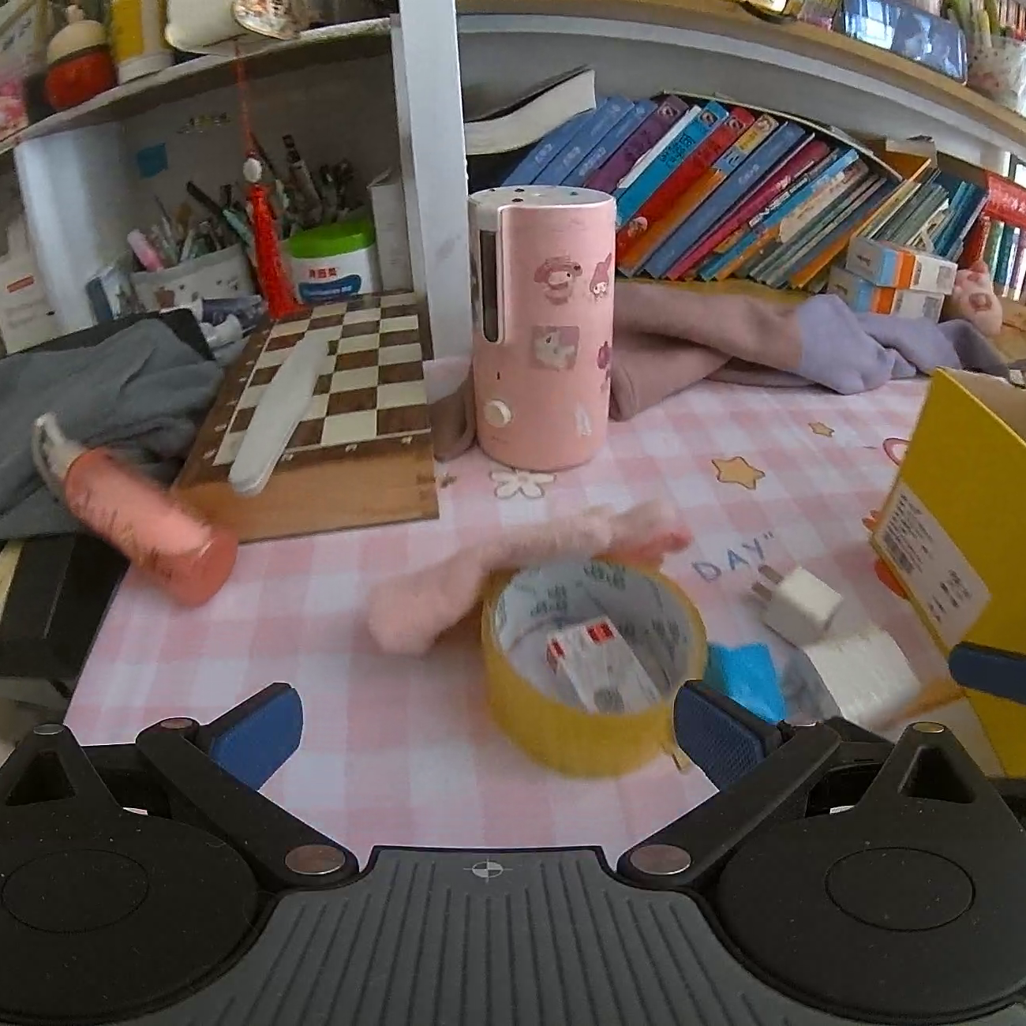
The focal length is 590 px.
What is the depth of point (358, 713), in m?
0.239
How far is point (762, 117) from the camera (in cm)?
41.4
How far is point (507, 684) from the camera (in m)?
0.210
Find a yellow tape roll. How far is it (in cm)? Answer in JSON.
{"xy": [568, 739], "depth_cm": 20.3}
